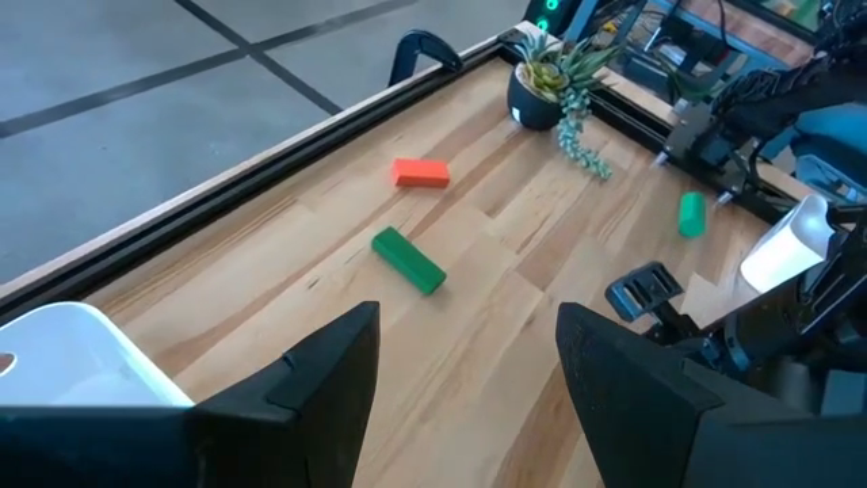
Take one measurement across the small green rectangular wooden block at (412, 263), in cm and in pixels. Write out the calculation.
Physical span: about 7.7 cm
Endpoints: (378, 233), (438, 286)
Span in the image = sqrt((438 - 378)^2 + (286 - 233)^2) = 80 px
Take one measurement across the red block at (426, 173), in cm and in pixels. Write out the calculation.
Physical span: about 6.3 cm
Endpoints: (392, 172), (447, 174)
Span in the image = sqrt((447 - 392)^2 + (174 - 172)^2) = 55 px
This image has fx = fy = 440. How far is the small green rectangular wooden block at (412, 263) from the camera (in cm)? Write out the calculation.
Depth = focal length * physical span / span in the image = 440 * 7.7 / 80 = 42.4 cm
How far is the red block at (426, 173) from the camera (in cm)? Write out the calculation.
Depth = focal length * physical span / span in the image = 440 * 6.3 / 55 = 50.4 cm
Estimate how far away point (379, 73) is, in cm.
220.2
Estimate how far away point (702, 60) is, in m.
2.508
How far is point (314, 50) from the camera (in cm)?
217.0
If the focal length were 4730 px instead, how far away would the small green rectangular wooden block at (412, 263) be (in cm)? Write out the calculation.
Depth = focal length * physical span / span in the image = 4730 * 7.7 / 80 = 455.3 cm
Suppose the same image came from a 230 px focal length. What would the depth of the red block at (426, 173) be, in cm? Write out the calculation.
Depth = focal length * physical span / span in the image = 230 * 6.3 / 55 = 26.3 cm
